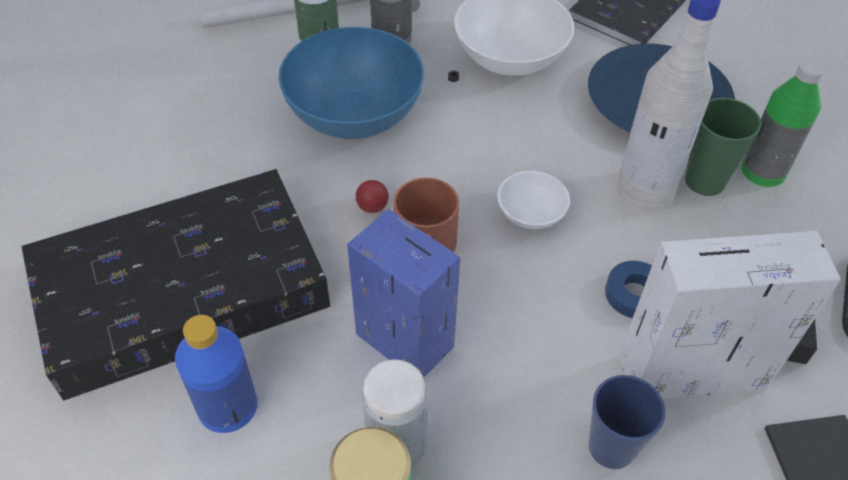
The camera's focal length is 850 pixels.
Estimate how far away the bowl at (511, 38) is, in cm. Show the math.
Physical size ≈ 16.6 cm
Endpoints: (458, 38), (571, 38)
Size in pixels = 571 − 458 = 113 px
Distance from the camera = focal length × physical size ÷ size in pixels = 850 × 16.6 ÷ 113 = 124.9 cm
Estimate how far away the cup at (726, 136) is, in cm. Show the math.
Physical size ≈ 12.6 cm
Endpoints: (705, 195), (739, 101)
Size in pixels = √((739 − 705)² + (195 − 101)²) = 100 px
Distance from the camera = focal length × physical size ÷ size in pixels = 850 × 12.6 ÷ 100 = 107.1 cm
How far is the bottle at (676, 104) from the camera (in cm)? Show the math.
Physical size ≈ 7.3 cm
Endpoints: (642, 93), (703, 113)
Size in pixels = √((703 − 642)² + (113 − 93)²) = 64 px
Distance from the camera = focal length × physical size ÷ size in pixels = 850 × 7.3 ÷ 64 = 97.0 cm
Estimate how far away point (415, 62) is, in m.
1.186
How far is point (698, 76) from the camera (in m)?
0.944
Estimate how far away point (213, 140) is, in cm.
117.7
